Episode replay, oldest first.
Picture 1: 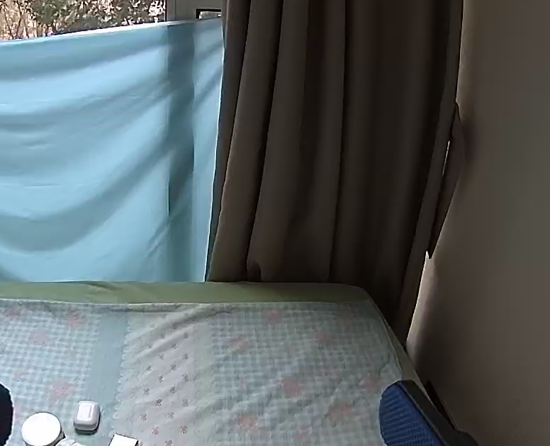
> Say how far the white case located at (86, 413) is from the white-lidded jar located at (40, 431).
About 9.9 centimeters
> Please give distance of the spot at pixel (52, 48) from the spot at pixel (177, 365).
About 86.2 centimeters
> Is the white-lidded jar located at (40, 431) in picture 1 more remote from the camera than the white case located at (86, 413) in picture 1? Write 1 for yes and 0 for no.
0
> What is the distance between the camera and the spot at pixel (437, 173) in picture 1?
About 98.2 centimeters
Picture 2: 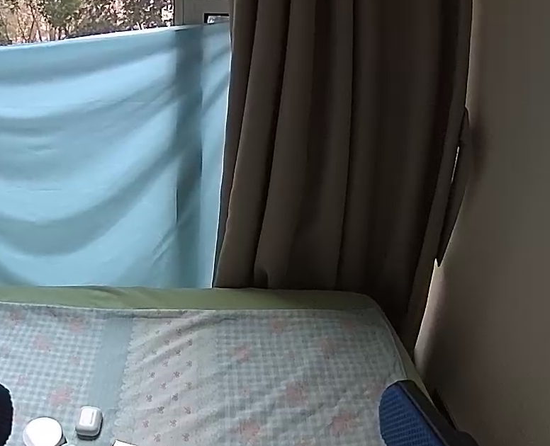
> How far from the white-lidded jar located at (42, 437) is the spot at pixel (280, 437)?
About 39.7 centimeters
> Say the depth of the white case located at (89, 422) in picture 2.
About 63.2 centimeters
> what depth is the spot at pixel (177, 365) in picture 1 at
About 79.5 centimeters
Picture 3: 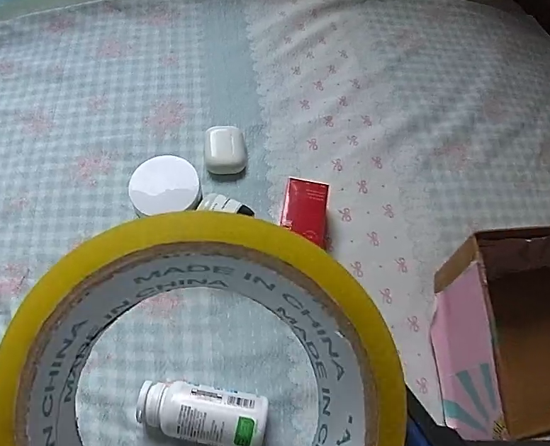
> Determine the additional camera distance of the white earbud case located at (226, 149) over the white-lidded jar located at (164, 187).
About 6.3 centimeters
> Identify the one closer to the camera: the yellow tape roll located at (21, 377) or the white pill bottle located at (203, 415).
The yellow tape roll
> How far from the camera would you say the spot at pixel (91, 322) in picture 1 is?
About 86.8 centimeters
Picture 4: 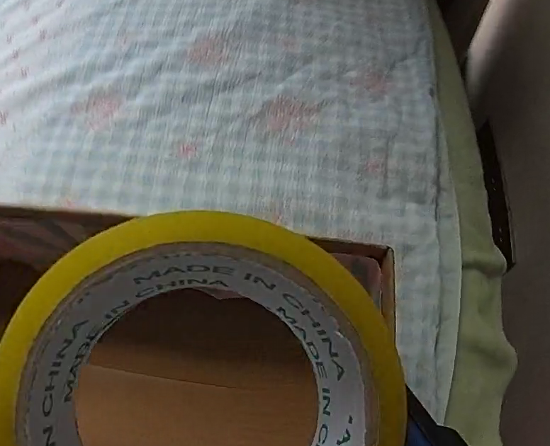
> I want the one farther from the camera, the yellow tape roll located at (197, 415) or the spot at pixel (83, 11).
The spot at pixel (83, 11)
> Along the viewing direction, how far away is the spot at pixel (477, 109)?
About 70.2 centimeters
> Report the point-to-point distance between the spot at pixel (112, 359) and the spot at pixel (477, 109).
About 70.5 centimeters
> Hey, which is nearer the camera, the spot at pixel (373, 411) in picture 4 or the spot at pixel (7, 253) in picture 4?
The spot at pixel (373, 411) in picture 4
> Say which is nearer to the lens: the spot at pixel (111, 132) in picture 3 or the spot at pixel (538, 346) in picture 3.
The spot at pixel (538, 346) in picture 3
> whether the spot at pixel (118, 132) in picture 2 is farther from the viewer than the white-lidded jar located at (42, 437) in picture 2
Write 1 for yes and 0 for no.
1
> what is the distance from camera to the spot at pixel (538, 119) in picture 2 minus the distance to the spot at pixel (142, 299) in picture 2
About -27.7 centimeters
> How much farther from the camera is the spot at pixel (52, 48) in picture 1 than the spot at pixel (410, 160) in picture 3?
48.0 centimeters
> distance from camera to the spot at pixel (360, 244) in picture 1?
About 115.7 centimeters
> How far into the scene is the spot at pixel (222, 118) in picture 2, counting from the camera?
About 112.9 centimeters
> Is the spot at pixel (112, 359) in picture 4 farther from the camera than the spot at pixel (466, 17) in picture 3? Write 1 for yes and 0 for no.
0
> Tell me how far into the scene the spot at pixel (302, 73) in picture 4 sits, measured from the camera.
About 41.4 centimeters
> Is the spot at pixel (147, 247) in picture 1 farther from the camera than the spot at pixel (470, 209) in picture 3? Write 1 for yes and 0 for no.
1
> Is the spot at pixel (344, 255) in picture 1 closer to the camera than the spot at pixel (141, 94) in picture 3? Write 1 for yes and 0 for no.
0
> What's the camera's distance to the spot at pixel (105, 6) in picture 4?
About 44.1 centimeters
